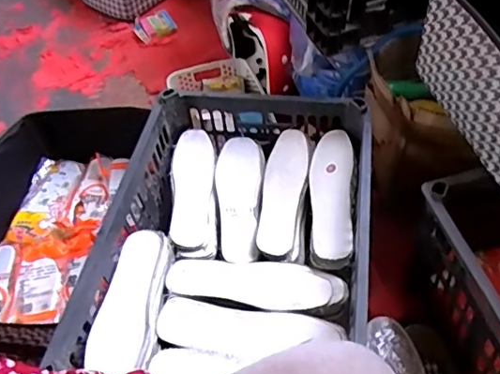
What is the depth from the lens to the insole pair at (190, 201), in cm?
81.4
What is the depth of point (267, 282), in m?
0.69
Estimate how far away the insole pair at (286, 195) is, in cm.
79.8
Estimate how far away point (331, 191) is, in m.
0.76
